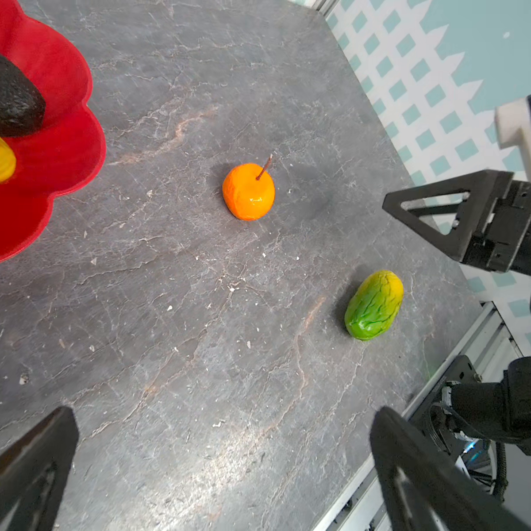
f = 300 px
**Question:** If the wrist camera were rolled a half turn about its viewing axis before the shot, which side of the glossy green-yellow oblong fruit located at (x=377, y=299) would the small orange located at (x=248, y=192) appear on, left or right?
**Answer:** right

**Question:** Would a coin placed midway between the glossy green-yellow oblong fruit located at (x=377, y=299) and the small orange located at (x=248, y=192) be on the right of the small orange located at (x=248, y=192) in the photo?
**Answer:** yes

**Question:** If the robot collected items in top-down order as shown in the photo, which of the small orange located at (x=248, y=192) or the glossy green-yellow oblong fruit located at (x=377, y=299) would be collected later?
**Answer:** the glossy green-yellow oblong fruit

